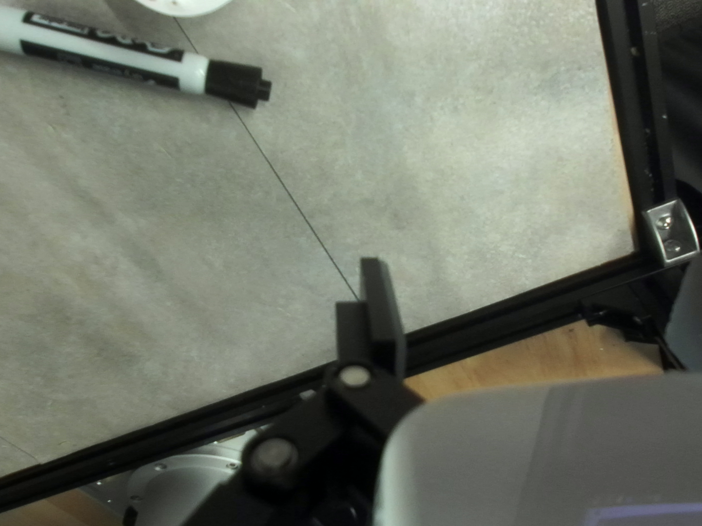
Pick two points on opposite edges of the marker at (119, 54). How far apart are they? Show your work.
True size: about 1.5 cm
Opposite edges: (114, 75), (124, 37)
Size in the image = sqrt((124 - 114)^2 + (75 - 37)^2) = 39 px
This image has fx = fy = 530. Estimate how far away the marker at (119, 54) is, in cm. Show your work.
Distance = focal length * true size / size in the image = 530 * 1.5 / 39 = 20.4 cm
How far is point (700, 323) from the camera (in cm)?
14.3
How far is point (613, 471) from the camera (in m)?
0.068
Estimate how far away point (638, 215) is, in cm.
28.7
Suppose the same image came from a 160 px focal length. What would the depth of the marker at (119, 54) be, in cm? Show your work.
Distance = focal length * true size / size in the image = 160 * 1.5 / 39 = 6.2 cm
